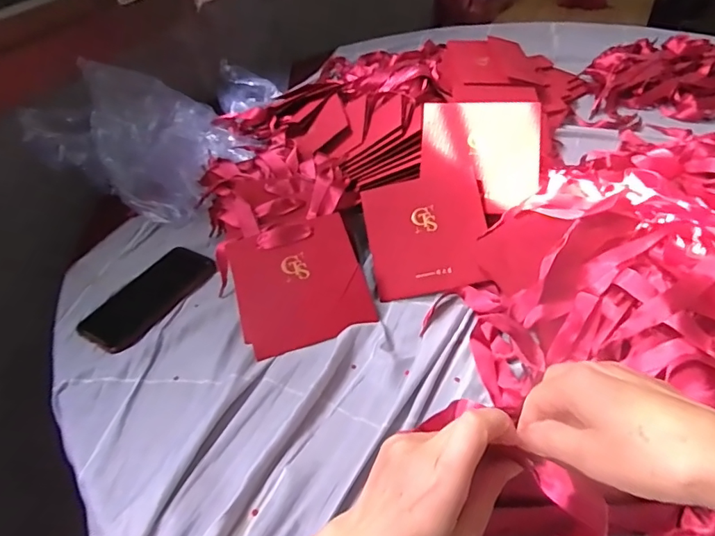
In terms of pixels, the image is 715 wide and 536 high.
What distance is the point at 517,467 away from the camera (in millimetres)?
297

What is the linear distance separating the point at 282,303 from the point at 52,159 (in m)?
0.46

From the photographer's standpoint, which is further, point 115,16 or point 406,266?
point 115,16

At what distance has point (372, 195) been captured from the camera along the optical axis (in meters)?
0.60

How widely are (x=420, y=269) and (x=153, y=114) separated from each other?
19.95 inches

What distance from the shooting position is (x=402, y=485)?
271 millimetres

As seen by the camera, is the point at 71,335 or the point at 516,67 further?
the point at 516,67

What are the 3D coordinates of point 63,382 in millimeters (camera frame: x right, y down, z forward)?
(-313, 122, 523)

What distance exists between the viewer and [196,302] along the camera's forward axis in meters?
0.60

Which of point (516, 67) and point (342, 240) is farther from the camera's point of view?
point (516, 67)

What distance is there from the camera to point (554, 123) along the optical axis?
80.1 centimetres

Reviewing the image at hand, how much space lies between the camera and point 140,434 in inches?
18.52

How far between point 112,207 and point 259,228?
0.36 meters

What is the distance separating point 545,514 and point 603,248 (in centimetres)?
26.5

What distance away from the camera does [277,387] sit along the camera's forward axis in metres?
0.50

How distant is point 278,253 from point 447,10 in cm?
189.1

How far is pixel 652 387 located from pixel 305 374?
34.5 cm

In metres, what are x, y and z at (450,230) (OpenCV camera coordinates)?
(0.111, -0.044, 0.576)

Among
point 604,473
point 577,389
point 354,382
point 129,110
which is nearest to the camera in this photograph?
point 604,473

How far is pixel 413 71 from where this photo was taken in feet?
2.60

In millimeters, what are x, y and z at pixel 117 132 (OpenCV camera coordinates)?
(-361, -205, 739)

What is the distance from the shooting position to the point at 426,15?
2064 mm

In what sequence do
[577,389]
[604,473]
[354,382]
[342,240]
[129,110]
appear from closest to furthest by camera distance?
1. [604,473]
2. [577,389]
3. [354,382]
4. [342,240]
5. [129,110]
